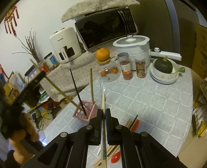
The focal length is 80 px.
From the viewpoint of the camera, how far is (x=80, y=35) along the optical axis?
500 millimetres

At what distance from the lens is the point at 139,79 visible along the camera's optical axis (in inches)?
16.92

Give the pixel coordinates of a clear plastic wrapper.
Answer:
[103, 97]

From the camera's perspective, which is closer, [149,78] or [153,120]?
[153,120]

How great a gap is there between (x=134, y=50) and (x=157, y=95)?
0.823 feet

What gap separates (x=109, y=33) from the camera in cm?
54.4

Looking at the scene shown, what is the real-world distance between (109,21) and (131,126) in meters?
0.663

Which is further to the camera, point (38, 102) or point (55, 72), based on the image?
point (38, 102)

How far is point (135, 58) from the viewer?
15.10 inches

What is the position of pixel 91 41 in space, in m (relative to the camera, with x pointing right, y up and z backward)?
(-0.091, 0.317, -0.551)

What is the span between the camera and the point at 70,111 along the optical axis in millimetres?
432

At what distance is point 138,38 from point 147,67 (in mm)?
205

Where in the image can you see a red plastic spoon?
[115, 158]

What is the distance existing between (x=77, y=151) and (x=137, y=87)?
40.2 cm

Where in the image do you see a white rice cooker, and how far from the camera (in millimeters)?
(134, 48), 378 millimeters

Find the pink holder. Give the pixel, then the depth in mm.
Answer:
(83, 114), 319 mm

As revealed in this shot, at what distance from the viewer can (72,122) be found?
1.227 feet

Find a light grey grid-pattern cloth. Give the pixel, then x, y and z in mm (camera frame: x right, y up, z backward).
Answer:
[150, 97], at (211, -59, -323)

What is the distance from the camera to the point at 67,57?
0.569m

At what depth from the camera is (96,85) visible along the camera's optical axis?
1.702 feet

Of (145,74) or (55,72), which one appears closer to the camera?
(145,74)

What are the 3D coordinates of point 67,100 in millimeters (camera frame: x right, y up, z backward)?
(-354, -156, -742)
